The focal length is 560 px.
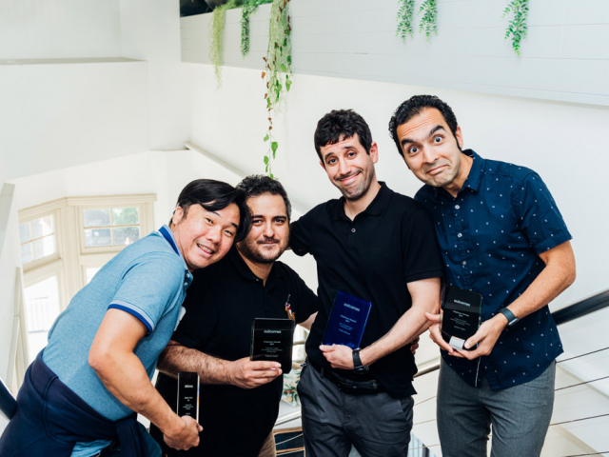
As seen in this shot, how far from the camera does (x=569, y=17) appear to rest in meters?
2.00

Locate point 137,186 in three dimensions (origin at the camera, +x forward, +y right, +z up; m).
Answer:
(8.98, -2.69, 0.68)

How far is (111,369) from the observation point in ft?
4.56

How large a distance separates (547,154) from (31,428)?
2143 mm

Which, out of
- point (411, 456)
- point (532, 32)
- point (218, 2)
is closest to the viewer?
point (532, 32)

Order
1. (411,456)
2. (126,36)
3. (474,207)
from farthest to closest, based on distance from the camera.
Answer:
(126,36)
(411,456)
(474,207)

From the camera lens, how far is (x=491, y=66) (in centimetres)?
242

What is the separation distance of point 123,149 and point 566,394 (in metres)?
6.10

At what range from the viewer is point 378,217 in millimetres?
1913

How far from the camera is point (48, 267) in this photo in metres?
8.61

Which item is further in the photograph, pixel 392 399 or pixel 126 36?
pixel 126 36

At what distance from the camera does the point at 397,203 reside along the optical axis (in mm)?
1909

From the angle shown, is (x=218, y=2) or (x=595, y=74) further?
(x=218, y=2)

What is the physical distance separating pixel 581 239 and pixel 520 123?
0.59m

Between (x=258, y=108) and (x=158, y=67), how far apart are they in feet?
8.56

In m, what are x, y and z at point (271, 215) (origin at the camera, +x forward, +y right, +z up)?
(2.05, -0.12, 0.05)

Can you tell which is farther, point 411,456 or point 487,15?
point 411,456

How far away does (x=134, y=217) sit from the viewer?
9.28 m

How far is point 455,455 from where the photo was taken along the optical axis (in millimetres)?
1982

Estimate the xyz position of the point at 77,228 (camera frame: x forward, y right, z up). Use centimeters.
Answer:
(892, -362, 1)

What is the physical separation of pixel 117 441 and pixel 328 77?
3.02 m

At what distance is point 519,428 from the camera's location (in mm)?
1739

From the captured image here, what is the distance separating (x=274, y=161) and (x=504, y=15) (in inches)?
124
